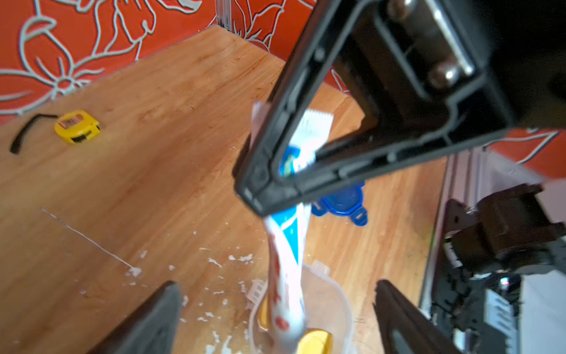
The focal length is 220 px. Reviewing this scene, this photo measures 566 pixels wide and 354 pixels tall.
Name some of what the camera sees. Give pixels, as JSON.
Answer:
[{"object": "toothpaste tube", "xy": [287, 265]}]

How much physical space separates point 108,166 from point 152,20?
38.5 centimetres

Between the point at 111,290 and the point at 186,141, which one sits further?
the point at 186,141

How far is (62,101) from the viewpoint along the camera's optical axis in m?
0.409

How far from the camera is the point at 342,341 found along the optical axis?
0.582 ft

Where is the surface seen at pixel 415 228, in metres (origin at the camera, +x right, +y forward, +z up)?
(0.230, 0.395, -0.083)

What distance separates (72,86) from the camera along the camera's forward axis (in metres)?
0.449

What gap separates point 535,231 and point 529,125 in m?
0.305

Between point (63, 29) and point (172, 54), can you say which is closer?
point (63, 29)

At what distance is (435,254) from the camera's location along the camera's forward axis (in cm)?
37.5

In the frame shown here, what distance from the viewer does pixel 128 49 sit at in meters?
0.507

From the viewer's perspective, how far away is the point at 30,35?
361 millimetres

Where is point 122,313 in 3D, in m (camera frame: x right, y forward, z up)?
(-0.193, 0.266, -0.152)

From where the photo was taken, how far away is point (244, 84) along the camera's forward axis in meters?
0.524

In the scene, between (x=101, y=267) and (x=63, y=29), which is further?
(x=63, y=29)

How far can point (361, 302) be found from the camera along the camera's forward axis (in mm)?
317

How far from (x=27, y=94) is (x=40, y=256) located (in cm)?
31.7

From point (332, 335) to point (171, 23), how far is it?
2.354ft
